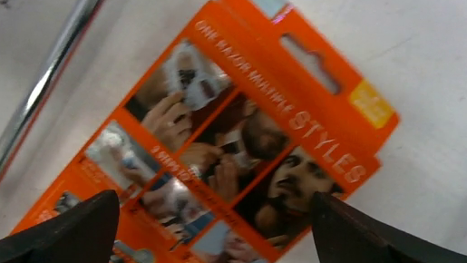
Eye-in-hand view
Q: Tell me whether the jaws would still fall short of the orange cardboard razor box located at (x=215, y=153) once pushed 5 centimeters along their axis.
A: No.
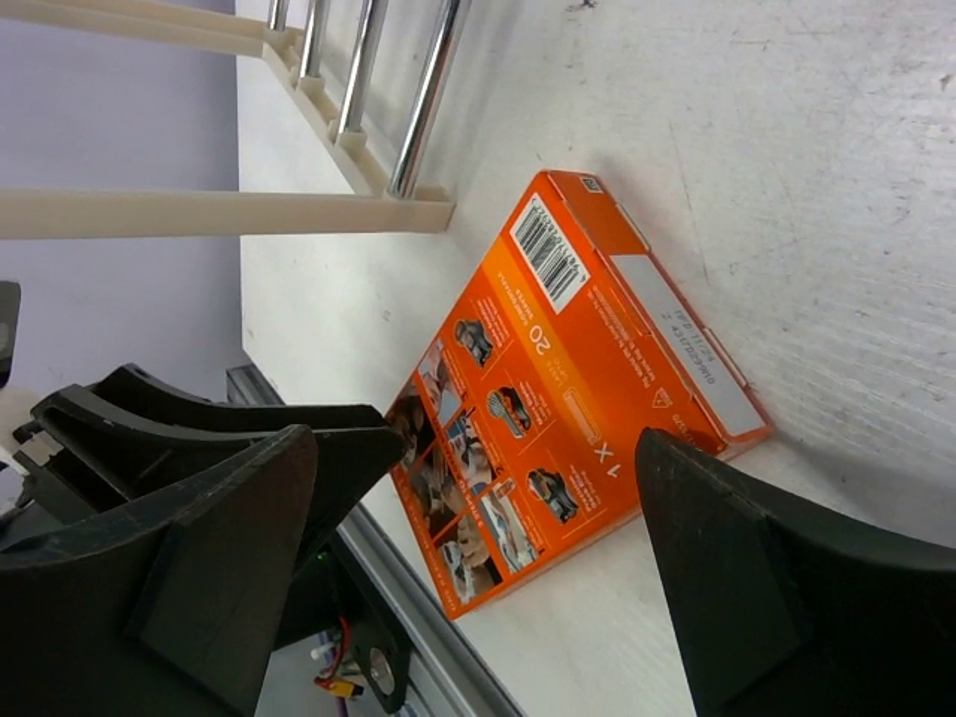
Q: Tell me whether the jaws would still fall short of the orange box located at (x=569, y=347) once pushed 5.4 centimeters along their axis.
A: No.
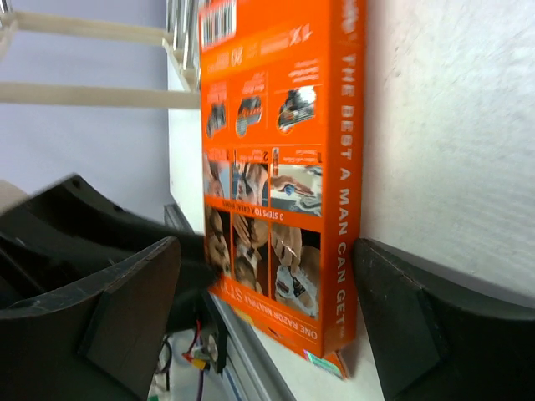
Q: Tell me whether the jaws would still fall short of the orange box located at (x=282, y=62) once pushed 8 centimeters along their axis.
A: No.
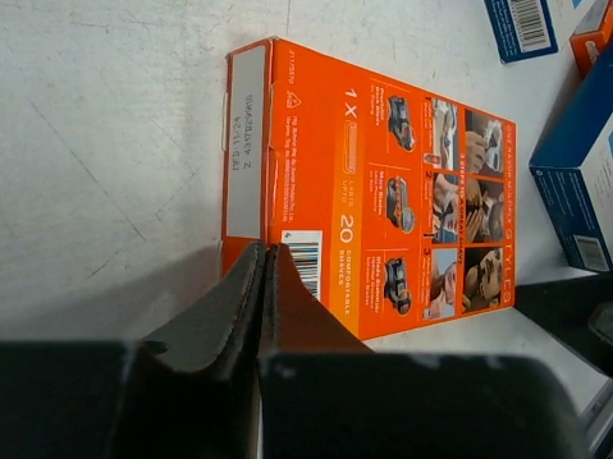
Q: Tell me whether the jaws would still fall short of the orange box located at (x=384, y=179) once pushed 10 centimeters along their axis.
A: No.
